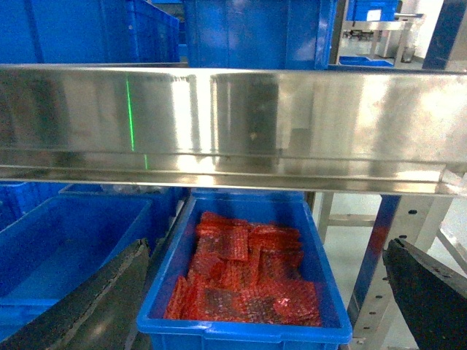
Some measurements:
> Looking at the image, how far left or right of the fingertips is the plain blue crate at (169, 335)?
Maybe 12.3 cm left.
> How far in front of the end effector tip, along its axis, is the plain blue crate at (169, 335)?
20.4 cm.
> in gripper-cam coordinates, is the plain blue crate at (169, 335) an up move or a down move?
Down, in the camera frame.
